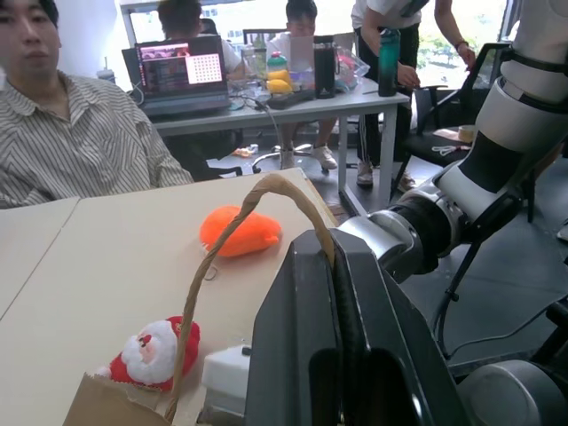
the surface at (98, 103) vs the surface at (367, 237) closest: the surface at (367, 237)
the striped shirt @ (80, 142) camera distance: 874 millimetres
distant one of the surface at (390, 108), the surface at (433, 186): the surface at (390, 108)
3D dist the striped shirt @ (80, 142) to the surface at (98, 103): 121 millimetres
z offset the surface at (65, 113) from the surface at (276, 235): 394 millimetres
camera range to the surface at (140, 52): 1236 millimetres
